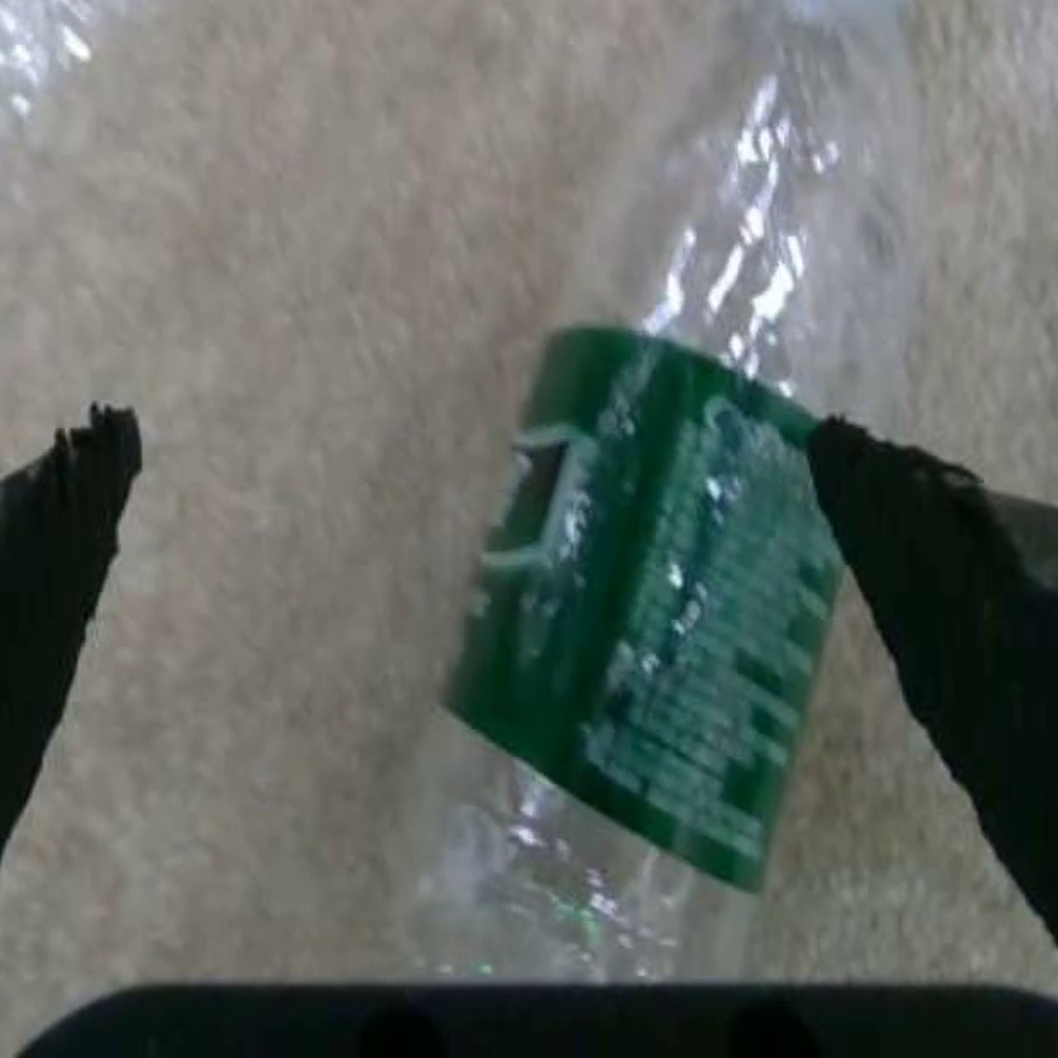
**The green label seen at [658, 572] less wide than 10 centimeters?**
Yep.

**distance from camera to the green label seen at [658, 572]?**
12.5 centimeters.

